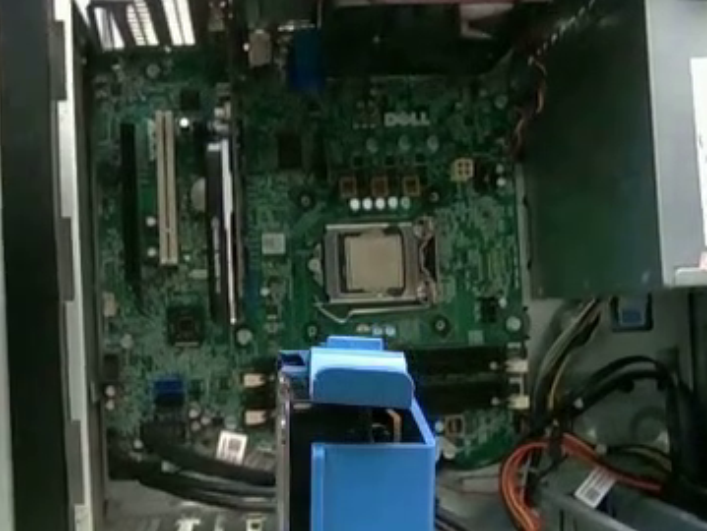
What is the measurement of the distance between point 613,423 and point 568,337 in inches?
2.66

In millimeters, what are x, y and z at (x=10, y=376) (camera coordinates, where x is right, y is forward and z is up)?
(-125, 272, -40)

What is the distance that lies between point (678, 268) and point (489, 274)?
0.145 m

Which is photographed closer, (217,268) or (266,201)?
(217,268)

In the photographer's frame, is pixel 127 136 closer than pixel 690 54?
No

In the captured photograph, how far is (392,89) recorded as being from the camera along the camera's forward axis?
1.520 ft

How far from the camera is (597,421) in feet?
1.547

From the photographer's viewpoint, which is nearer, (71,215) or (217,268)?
(71,215)

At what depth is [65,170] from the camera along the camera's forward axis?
28.7 centimetres

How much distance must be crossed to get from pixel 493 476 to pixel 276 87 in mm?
257

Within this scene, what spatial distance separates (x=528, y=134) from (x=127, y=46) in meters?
0.235

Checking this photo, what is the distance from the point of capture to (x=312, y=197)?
1.476ft

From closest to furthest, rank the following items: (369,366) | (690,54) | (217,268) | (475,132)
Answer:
(369,366) → (690,54) → (217,268) → (475,132)

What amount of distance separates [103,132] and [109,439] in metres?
0.173

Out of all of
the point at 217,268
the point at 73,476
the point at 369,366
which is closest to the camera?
the point at 369,366

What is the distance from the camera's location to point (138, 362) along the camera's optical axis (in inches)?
16.87

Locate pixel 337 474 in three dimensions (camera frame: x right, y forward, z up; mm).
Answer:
(-3, 122, -33)

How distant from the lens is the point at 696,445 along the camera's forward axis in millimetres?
467

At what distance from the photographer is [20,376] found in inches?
10.74

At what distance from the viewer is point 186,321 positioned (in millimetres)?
432

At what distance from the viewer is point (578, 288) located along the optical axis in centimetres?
40.9

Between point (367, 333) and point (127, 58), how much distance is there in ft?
0.687

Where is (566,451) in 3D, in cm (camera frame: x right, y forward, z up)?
(11.5, 42.8, -10.2)
